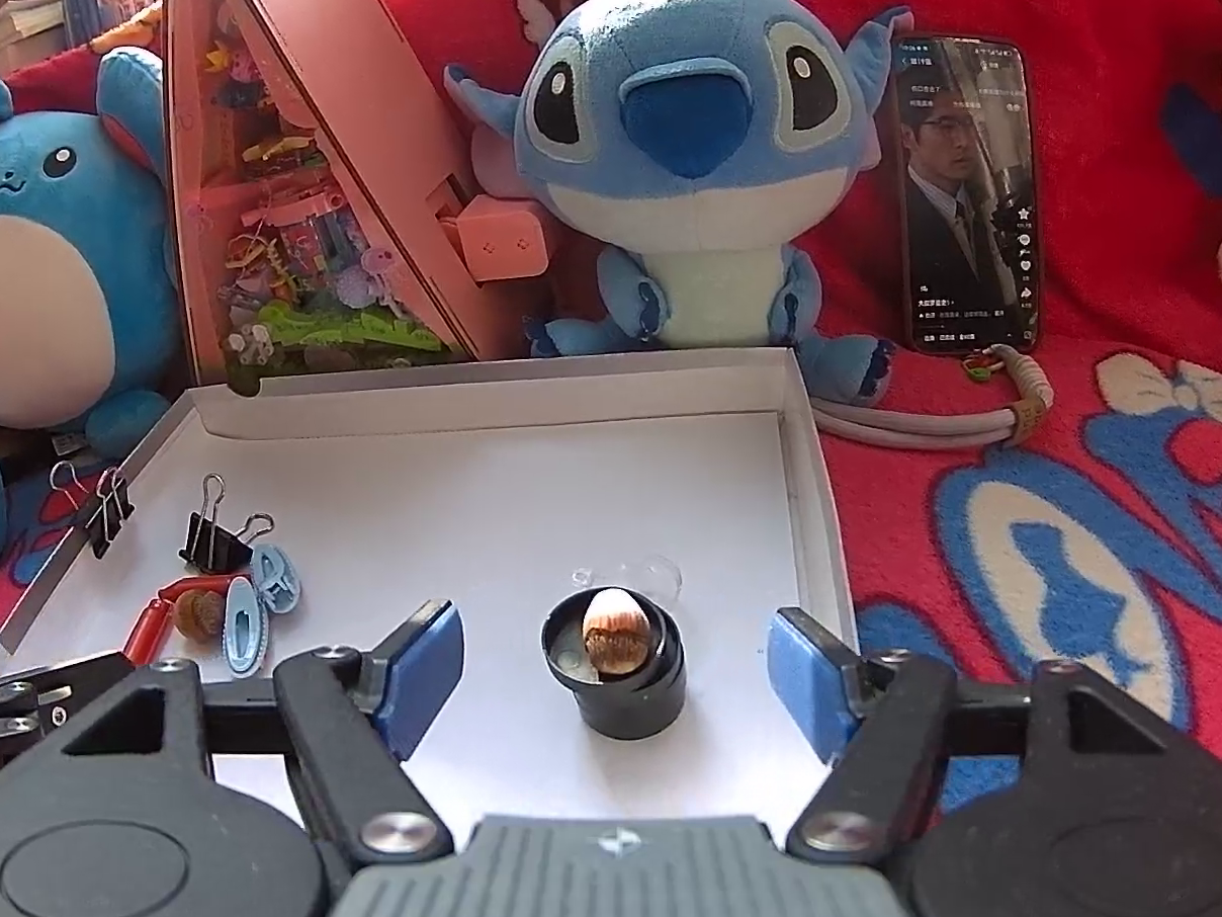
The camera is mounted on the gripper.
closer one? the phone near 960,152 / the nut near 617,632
the nut
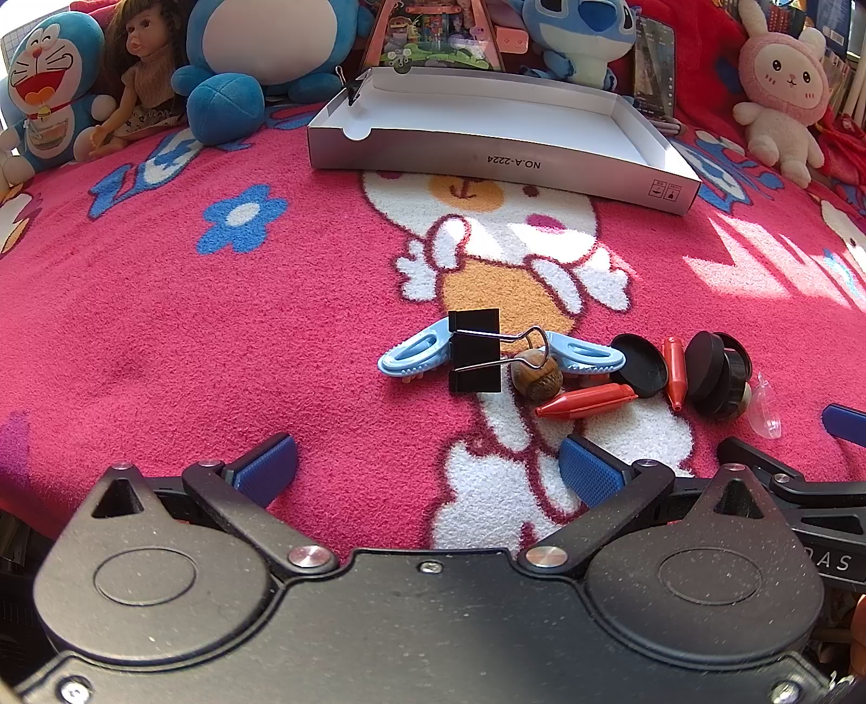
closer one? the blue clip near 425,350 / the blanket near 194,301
the blue clip
